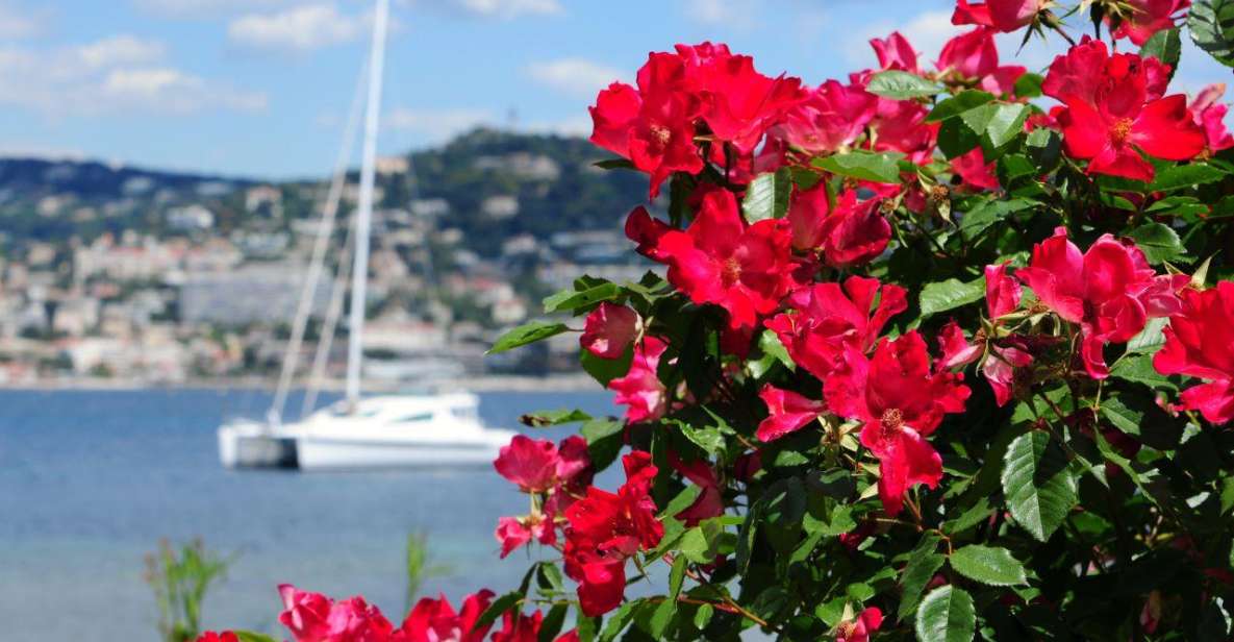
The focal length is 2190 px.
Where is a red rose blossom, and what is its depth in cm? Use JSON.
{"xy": [896, 410], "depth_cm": 92.4}
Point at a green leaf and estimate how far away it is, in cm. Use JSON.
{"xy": [1038, 484], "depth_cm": 91.8}
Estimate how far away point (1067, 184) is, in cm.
107.3
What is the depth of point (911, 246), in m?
1.10
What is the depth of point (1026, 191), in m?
1.06
